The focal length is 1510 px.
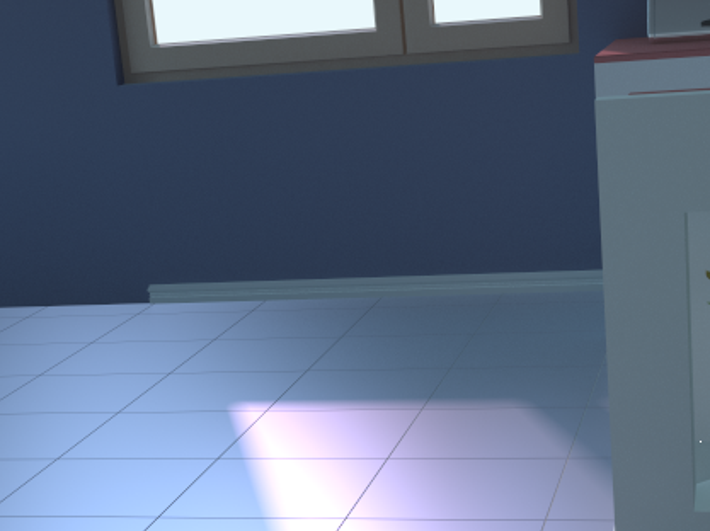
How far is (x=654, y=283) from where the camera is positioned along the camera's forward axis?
236 cm

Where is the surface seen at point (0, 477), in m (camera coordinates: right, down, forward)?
(-0.78, 0.47, 3.34)

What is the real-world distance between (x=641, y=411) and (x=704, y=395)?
14.7 inches

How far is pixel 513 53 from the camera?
15.1 feet

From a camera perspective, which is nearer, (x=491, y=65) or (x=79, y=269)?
(x=491, y=65)

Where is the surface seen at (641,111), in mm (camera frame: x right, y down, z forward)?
(436, -234, 2309)

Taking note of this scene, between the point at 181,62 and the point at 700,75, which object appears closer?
the point at 700,75

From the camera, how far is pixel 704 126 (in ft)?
7.51

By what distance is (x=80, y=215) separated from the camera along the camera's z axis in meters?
5.01

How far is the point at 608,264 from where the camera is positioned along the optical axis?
2.37 meters

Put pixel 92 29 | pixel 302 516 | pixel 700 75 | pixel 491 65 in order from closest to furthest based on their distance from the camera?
pixel 302 516 < pixel 700 75 < pixel 491 65 < pixel 92 29

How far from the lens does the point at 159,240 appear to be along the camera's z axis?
16.3 feet

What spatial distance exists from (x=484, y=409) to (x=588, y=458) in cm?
45

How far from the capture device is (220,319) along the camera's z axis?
4690mm

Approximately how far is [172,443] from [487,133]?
1622 millimetres

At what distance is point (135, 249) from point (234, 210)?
375mm

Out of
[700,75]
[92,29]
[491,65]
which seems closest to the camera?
[700,75]

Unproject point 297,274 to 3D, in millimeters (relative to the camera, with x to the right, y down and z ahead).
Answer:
(-186, 32, 4863)

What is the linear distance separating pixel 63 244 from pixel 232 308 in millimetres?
654

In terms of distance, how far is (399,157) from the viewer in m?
4.70

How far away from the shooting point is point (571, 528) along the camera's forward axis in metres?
2.74

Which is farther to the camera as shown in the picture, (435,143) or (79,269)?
(79,269)

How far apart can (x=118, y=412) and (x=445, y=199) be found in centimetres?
139
